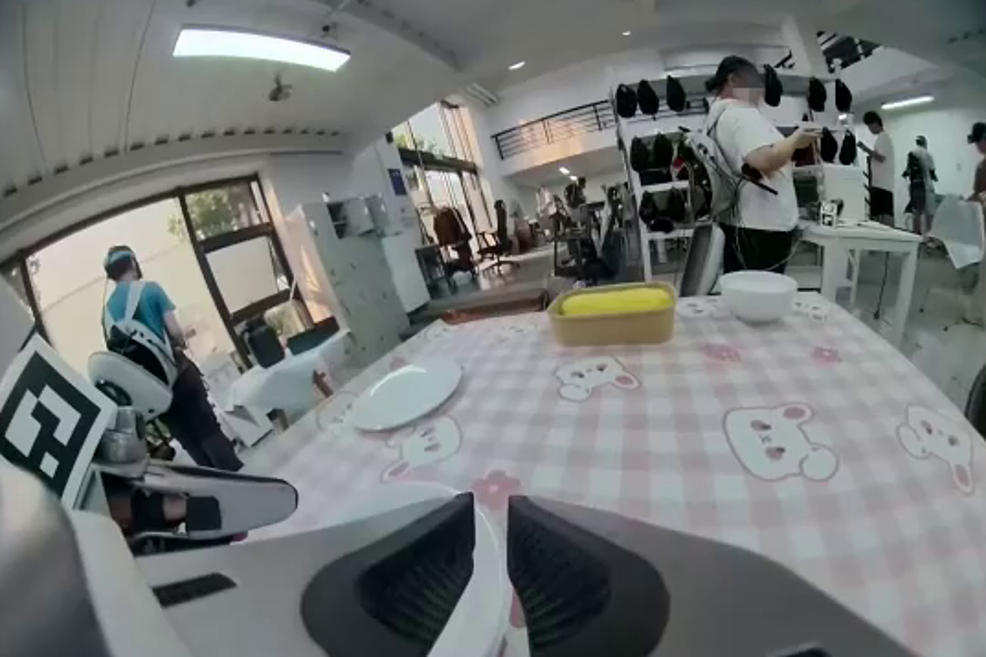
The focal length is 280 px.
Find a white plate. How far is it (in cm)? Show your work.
Location: (412, 391)
Opposite edges: (351, 421), (460, 367)
Span in pixels = √((460 - 351)² + (421 - 367)²) = 122 px
Real span ≈ 16.5 cm
Depth = focal length · real span / span in pixels = 280 · 16.5 / 122 = 37.9 cm
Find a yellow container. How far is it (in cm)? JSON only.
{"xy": [636, 312], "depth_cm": 29.5}
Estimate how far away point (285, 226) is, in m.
2.569
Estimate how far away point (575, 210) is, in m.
3.604
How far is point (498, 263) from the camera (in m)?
4.886
